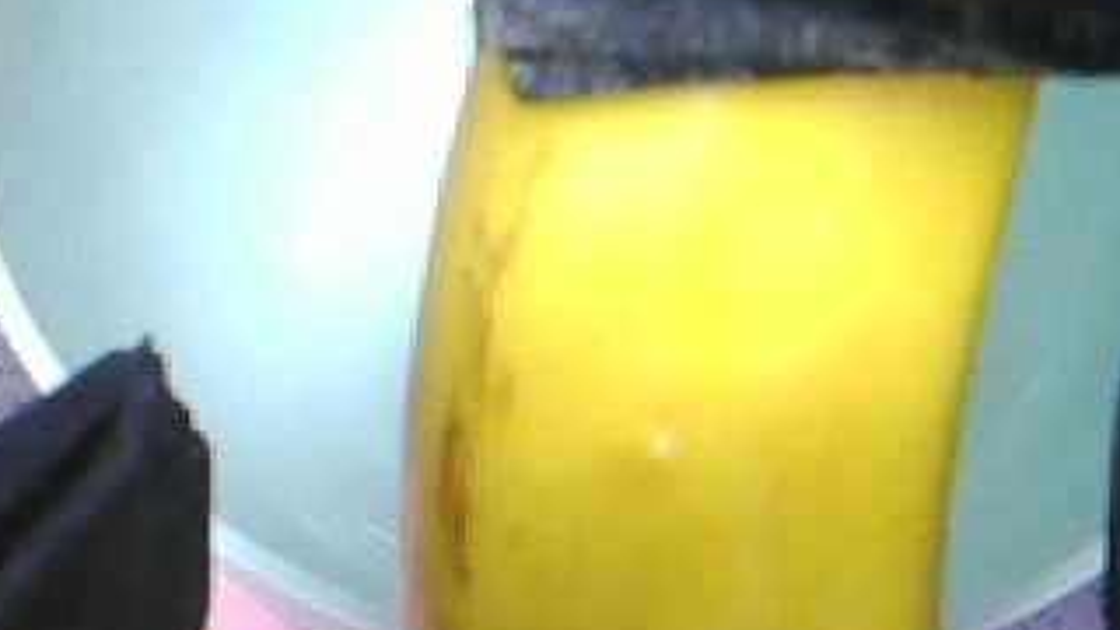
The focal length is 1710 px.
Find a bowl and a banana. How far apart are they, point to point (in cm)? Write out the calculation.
Bowl: pixel (215, 110), depth ≈ 30.1 cm
Banana: pixel (708, 491), depth ≈ 9.7 cm
Difference across the image ≈ 8.9 cm
Depth difference = 30.1 - 9.7 = 20.4 cm
Straight-line distance = √(difference across the image² + depth difference²) = √(8.9² + 20.4²) = 22.3 cm
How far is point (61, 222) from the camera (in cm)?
24.6
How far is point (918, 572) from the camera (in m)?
0.11
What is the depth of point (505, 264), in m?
0.10
